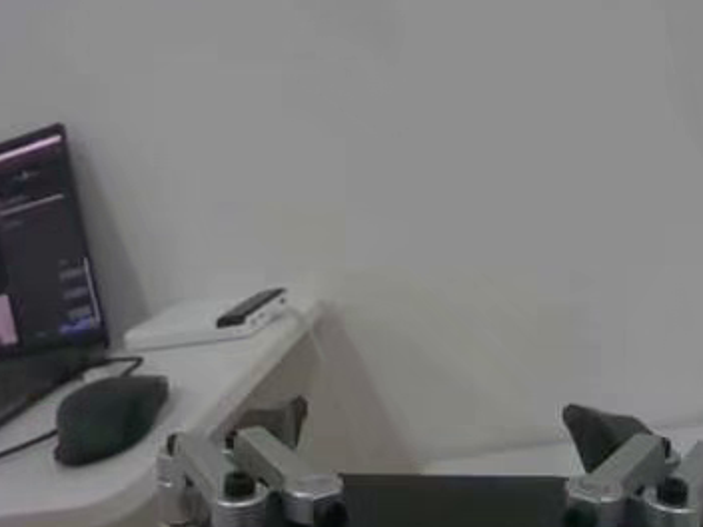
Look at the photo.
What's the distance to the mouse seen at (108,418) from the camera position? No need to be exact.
461 millimeters
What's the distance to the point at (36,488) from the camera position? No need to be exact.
444 millimeters
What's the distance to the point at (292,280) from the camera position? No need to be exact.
704 millimeters
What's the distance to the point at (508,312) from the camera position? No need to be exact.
637 millimeters
